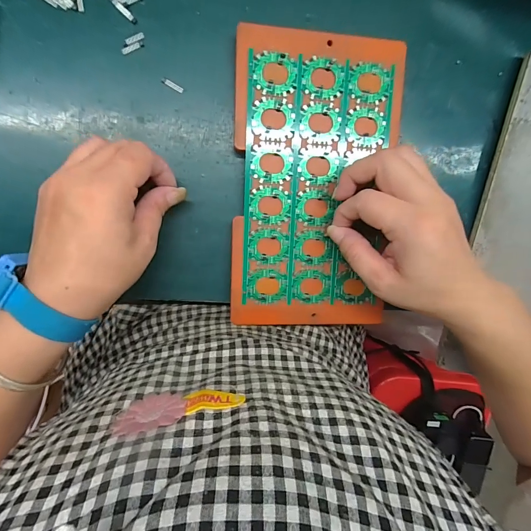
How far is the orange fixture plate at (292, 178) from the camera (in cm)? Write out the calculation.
Opposite edges: (320, 32), (314, 324)
True size ~ 24.7 cm
Size in pixels = sqrt((320 - 314)**2 + (324 - 32)**2) = 292 px
Focal length ~ 310 px
Distance from the camera = focal length * true size / size in pixels = 310 * 24.7 / 292 = 26.2 cm
